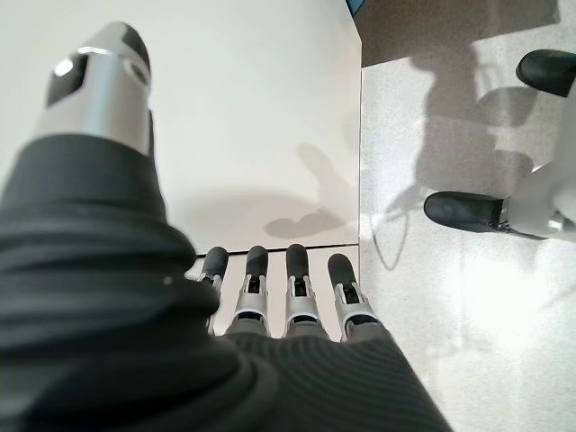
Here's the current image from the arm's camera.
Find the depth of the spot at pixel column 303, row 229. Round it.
Along the camera's viewing axis, the spot at pixel column 303, row 229 is 33 centimetres out.
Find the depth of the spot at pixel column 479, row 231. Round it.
Along the camera's viewing axis, the spot at pixel column 479, row 231 is 49 centimetres out.
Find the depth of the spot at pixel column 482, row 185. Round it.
Along the camera's viewing axis, the spot at pixel column 482, row 185 is 50 centimetres out.
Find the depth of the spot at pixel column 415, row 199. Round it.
Along the camera's viewing axis, the spot at pixel column 415, row 199 is 54 centimetres out.
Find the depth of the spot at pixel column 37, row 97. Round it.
Along the camera's viewing axis, the spot at pixel column 37, row 97 is 12 centimetres out.
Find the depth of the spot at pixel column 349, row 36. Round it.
Along the camera's viewing axis, the spot at pixel column 349, row 36 is 48 centimetres out.
